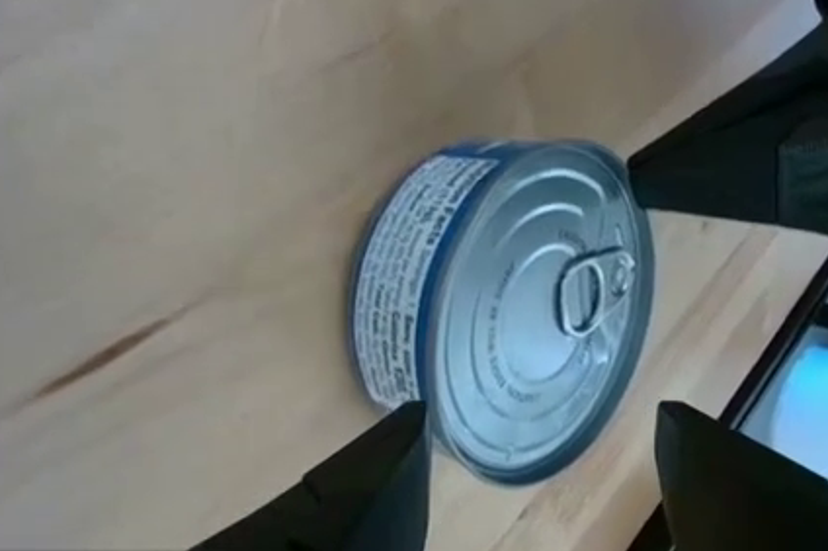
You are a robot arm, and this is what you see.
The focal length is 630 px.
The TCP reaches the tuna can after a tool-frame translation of 0.4 cm left, 1.9 cm up and 3.9 cm forward.
